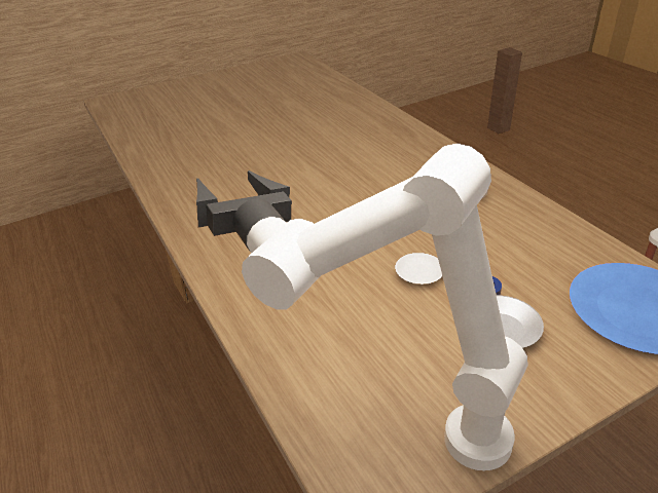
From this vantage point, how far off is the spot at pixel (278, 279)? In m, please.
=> 0.71
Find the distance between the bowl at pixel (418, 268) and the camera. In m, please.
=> 1.32
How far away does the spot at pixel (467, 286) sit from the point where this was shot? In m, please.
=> 0.76
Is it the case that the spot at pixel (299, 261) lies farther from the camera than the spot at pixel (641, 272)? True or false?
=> false
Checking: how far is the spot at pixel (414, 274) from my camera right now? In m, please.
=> 1.31
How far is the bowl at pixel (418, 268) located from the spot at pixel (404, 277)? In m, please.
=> 0.05
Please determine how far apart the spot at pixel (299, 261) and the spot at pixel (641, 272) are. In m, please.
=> 0.90
